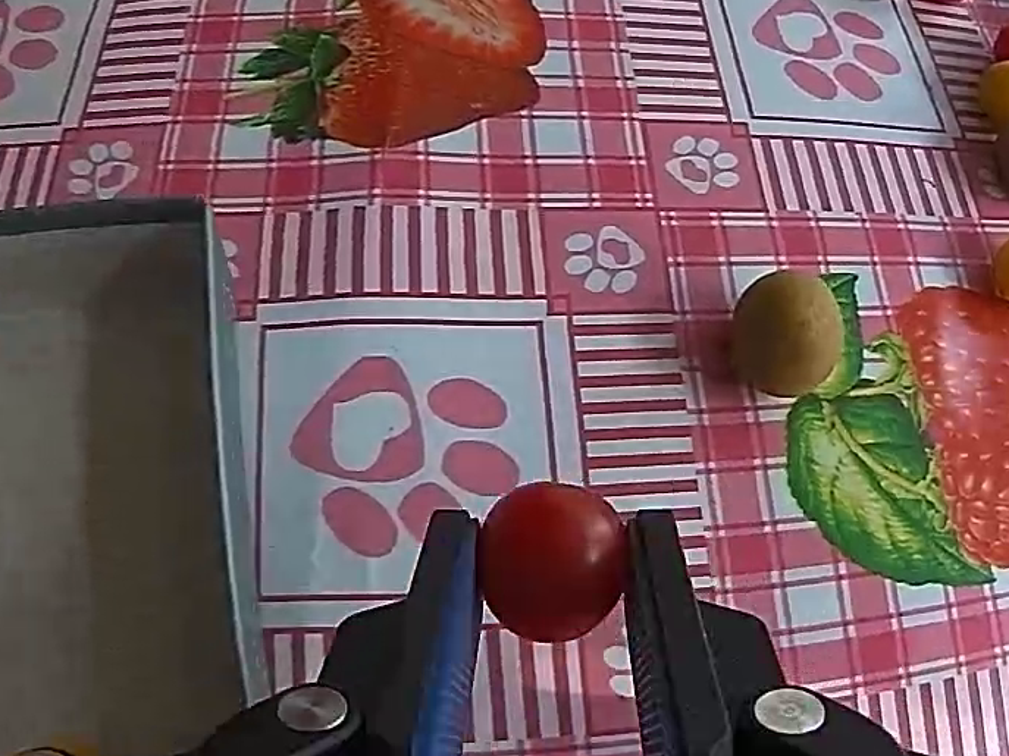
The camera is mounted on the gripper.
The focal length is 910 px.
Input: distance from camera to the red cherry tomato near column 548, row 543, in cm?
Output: The depth is 12 cm.
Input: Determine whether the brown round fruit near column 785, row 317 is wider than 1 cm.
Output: yes
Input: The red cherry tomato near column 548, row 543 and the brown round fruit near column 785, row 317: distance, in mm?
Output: That's roughly 94 mm.
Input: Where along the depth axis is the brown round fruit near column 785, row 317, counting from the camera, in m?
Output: About 0.19 m.
